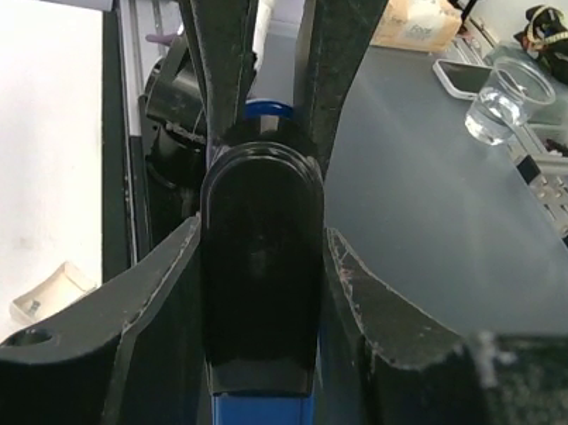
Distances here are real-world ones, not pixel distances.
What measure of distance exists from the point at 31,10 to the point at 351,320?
0.637 m

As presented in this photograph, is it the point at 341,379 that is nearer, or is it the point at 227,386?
the point at 341,379

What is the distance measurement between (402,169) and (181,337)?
1.862 ft

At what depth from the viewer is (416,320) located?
0.084 metres

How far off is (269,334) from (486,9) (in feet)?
9.612

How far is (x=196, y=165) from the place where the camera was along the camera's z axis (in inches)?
19.12

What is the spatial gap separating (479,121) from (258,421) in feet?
2.237

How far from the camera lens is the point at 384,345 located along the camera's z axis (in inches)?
2.84

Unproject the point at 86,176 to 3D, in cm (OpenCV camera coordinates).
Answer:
(-17.5, -3.2, 48.8)

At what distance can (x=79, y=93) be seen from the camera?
1.791ft

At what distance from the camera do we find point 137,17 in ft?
2.143

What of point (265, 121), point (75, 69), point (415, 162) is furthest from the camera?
point (415, 162)

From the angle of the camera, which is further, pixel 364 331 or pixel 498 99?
pixel 498 99

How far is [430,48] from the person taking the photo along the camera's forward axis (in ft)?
2.713

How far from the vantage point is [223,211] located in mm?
119

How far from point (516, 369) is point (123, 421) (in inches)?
2.23

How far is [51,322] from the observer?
0.083 meters

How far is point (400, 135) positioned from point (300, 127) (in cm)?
57.1

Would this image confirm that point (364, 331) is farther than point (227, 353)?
No

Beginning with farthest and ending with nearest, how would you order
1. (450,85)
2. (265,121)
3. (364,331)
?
1. (450,85)
2. (265,121)
3. (364,331)

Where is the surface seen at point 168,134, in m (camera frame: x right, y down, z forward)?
(-0.098, -0.067, 0.466)

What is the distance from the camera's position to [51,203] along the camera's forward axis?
0.459 m

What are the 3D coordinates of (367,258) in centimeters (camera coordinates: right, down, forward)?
(8.1, 4.4, 54.6)
